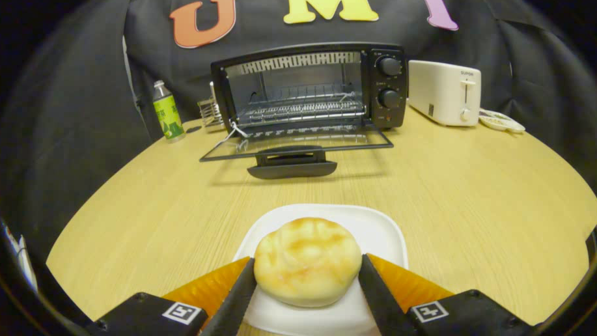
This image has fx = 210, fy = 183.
> Depth estimate for the white plate at x=388, y=233, please. Answer in a sentence.
Its depth is about 16.6 centimetres.
> Find the distance between the round yellow bun at x=307, y=269 and the camera. Answer in a sentence.
The depth is 10.5 centimetres.
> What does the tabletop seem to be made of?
It seems to be made of light-coloured wood or a wood-look laminate.
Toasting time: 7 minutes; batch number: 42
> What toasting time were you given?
The toasting time I was given is 7 minutes.
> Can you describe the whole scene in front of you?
My gripper is positioned around a round, golden-topped bread-like item on a white plate, which sits on a light wooden table. Behind it is a black toaster oven with its door open, with a white toaster to the right and a green-labelled bottle to the left. Dark fabric with colourful letters hangs in the background.
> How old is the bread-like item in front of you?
Can't tell from a photo.
> How far is the point at x=462, y=191 away from the black toaster oven at x=310, y=86? Tell me briefly.
Somewhere around 47.4 centimetres.
